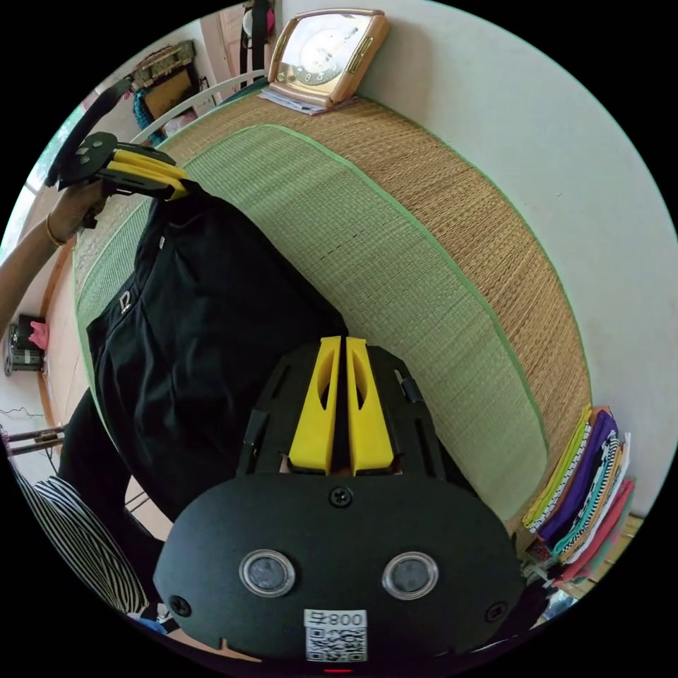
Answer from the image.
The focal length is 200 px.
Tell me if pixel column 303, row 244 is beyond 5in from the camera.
yes
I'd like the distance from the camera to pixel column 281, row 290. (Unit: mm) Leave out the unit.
219
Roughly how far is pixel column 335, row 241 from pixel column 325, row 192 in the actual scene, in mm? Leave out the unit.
87
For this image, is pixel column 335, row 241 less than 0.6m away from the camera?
yes
